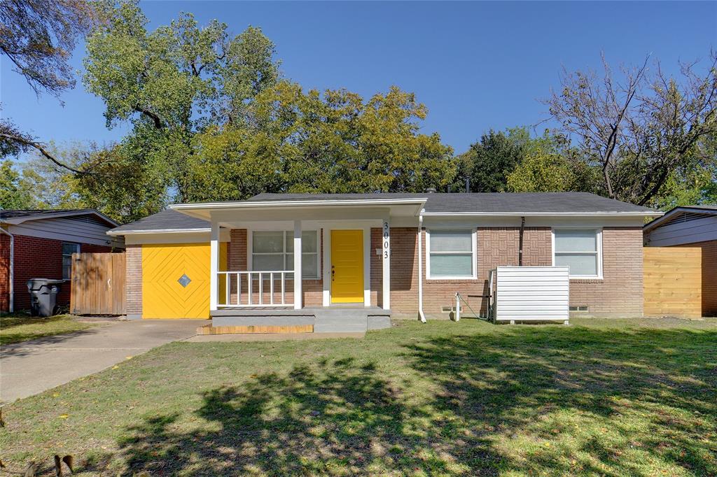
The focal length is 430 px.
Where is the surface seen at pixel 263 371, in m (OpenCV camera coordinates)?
(-1.34, 1.87, 6.07)

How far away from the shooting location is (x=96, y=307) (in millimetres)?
13016

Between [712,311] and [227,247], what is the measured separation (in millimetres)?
13790

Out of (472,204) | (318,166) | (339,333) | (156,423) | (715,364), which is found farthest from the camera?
(318,166)

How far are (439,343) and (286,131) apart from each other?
17649 mm

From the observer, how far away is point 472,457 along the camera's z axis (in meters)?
3.40

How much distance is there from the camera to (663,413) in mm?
4176

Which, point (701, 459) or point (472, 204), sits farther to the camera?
point (472, 204)

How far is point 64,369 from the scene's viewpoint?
6586 millimetres

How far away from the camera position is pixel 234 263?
11727 mm

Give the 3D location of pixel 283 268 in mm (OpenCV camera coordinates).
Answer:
(-2010, 802, 11609)

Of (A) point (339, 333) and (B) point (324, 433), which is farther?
(A) point (339, 333)

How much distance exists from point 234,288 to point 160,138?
16.8 m

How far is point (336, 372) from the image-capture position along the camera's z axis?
5.92 metres

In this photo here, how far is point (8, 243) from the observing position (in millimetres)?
13914

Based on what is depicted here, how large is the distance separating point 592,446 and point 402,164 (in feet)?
69.5

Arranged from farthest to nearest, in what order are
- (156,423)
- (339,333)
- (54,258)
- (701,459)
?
(54,258) > (339,333) > (156,423) > (701,459)

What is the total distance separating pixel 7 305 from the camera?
13727mm

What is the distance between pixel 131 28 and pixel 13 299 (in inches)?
774

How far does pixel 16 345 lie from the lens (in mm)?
8719

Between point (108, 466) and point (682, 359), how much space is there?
24.1 feet

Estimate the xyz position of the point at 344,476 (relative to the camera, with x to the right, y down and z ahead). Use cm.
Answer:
(-11, 175, 317)

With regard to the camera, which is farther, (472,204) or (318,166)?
(318,166)
